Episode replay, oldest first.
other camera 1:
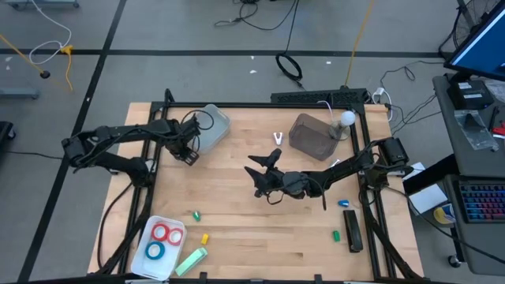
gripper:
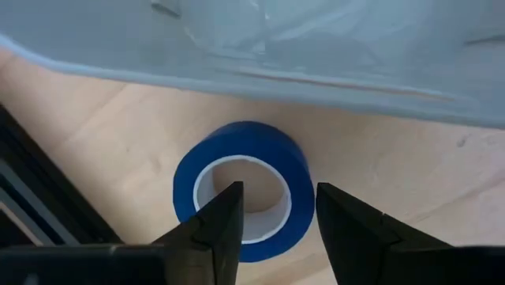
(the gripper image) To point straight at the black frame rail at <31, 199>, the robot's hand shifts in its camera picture down.
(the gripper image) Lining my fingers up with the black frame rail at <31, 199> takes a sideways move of 118 mm to the left.
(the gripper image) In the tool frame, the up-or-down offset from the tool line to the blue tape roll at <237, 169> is 2 mm up.
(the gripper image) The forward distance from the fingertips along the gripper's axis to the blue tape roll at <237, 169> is 16 mm.
